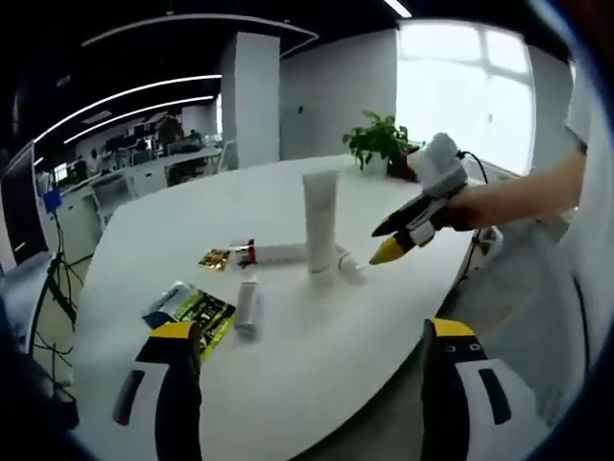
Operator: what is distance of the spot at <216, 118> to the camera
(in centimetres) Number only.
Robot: 475.6
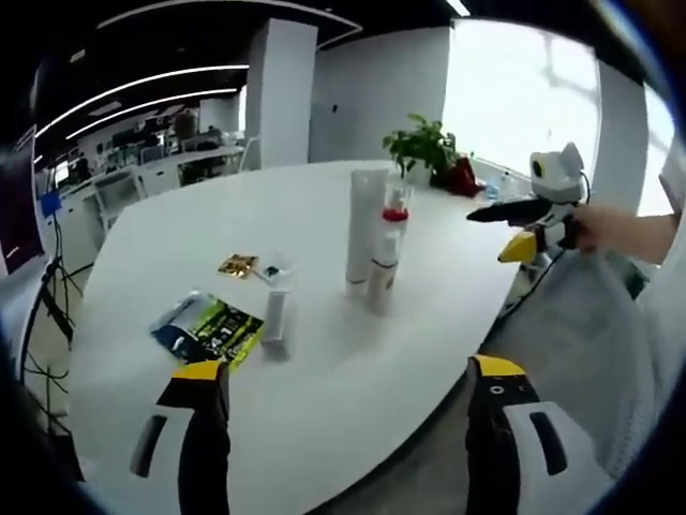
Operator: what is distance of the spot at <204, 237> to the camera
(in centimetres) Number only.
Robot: 46.1
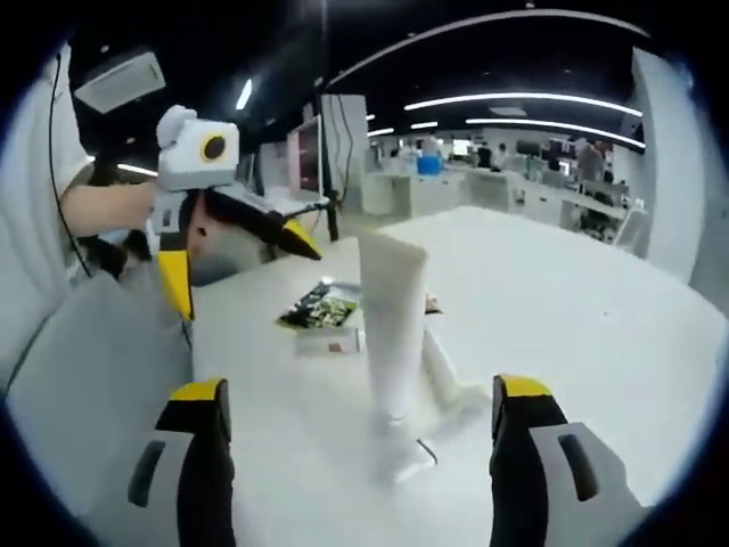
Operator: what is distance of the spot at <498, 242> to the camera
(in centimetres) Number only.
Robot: 63.0
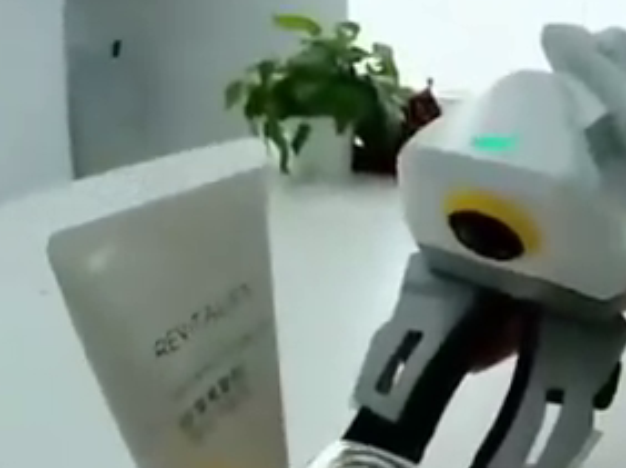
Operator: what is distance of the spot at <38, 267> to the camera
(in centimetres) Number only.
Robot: 55.8
